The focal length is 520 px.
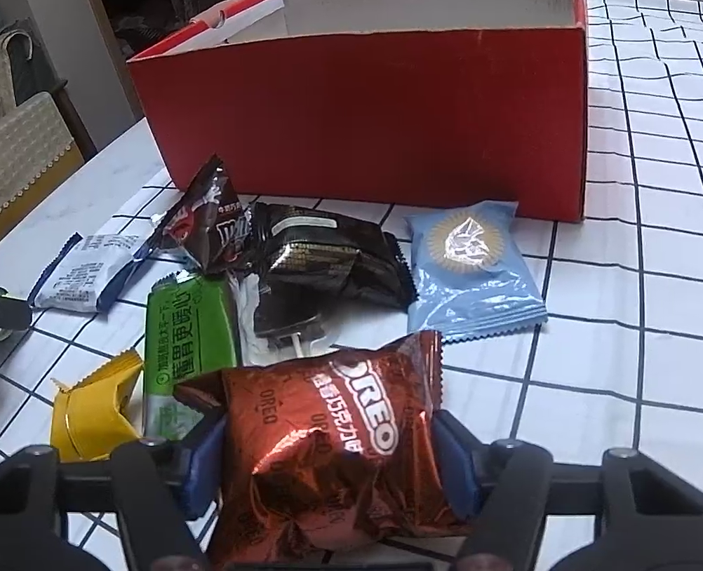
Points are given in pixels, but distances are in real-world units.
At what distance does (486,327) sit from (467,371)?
2.2 centimetres

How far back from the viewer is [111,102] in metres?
2.03

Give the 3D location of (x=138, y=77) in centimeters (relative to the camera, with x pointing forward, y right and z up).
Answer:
(29.9, -13.6, 13.5)

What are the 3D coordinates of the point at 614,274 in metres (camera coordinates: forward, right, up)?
(0.224, 0.124, 0.006)

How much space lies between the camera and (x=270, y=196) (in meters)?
0.34

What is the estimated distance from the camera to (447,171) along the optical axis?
0.27 m

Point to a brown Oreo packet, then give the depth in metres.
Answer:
[330,445], 0.121 metres

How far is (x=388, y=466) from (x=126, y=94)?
2.41 metres

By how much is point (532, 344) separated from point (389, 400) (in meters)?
0.10

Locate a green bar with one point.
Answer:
(188, 339)

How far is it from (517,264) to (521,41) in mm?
99

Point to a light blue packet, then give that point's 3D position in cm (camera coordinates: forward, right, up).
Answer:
(474, 273), at (22.5, 5.4, 0.6)

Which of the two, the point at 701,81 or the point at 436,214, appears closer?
the point at 436,214

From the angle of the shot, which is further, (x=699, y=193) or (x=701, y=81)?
(x=701, y=81)

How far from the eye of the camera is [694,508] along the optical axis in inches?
2.52

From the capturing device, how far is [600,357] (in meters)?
0.19

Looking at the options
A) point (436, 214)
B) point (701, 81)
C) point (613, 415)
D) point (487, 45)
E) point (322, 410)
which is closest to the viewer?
point (322, 410)

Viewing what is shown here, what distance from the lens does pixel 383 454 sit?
122mm

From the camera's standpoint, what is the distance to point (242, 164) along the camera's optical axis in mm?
321

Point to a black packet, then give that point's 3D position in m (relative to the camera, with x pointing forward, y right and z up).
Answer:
[323, 255], at (0.217, -0.011, 0.012)

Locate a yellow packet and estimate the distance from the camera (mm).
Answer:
(92, 410), 189 mm

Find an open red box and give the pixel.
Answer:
[365,115]

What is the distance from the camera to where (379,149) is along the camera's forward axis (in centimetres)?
27.3
